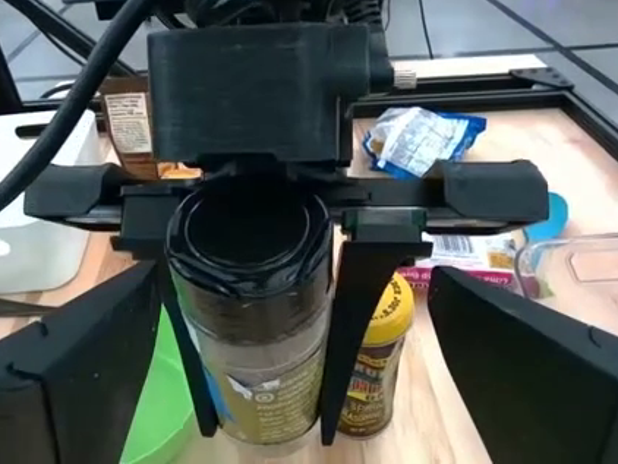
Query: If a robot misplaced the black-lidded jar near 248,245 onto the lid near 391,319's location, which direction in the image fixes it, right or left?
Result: Left.
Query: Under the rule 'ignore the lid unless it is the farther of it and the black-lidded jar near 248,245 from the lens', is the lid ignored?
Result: No.
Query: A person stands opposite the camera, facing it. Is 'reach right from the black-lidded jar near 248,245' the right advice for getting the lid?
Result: No.
